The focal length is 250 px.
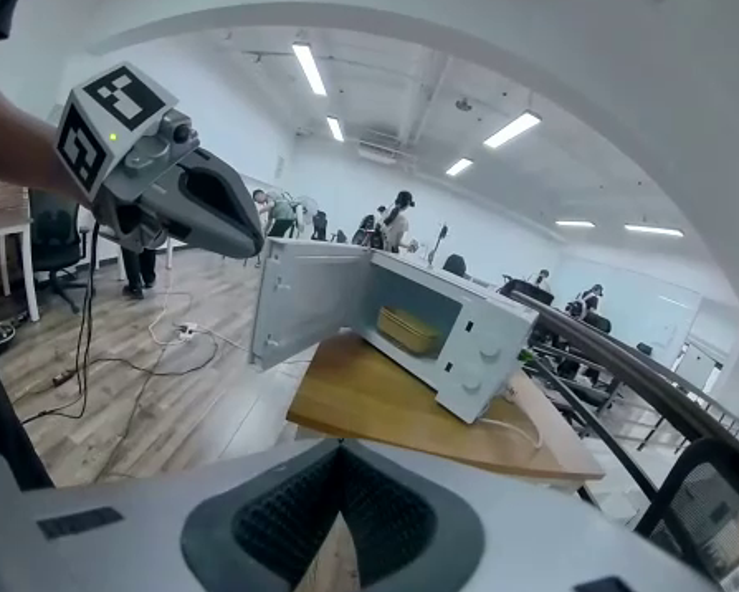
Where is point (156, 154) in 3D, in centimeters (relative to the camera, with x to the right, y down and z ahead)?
(-16.2, -11.5, 14.3)

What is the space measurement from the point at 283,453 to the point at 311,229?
6.186 meters

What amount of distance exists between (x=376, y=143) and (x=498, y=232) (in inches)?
144.78

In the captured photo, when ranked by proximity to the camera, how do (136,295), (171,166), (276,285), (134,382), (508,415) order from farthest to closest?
(136,295) → (134,382) → (508,415) → (276,285) → (171,166)

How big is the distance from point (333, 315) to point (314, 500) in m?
0.569

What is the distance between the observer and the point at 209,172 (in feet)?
0.620

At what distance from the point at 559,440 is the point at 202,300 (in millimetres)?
2688

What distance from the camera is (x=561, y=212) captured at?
17.201 ft

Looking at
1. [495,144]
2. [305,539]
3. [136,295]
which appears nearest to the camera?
[305,539]

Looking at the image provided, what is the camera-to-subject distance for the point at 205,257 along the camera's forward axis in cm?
340.0

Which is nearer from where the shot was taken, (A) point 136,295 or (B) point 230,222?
(B) point 230,222

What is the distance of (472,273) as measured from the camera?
610.9cm

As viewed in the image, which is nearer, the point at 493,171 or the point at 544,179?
the point at 544,179

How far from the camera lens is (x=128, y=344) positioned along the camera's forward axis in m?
1.199

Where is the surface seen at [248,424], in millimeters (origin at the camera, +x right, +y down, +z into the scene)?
(-614, 655, 1094)

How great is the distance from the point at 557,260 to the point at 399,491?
25.035 ft

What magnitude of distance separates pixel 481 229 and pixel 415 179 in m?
2.029

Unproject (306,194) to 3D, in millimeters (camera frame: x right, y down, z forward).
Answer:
(-1523, -2547, 5904)

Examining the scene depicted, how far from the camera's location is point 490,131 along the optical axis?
3947mm

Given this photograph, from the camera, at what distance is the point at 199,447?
33.55 inches

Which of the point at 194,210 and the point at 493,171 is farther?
the point at 493,171

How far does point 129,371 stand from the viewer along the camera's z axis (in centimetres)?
103.2

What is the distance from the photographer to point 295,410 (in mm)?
376
